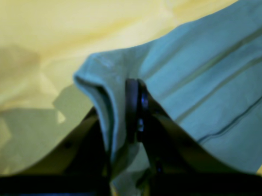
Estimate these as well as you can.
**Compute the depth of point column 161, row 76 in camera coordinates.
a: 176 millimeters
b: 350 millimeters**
a

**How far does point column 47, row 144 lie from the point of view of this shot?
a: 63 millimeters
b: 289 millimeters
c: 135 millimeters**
c

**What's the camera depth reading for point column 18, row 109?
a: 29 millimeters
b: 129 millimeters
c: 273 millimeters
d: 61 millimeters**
b

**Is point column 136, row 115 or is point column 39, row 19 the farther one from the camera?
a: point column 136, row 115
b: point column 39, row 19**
b

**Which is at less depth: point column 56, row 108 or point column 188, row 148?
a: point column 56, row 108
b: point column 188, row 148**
b

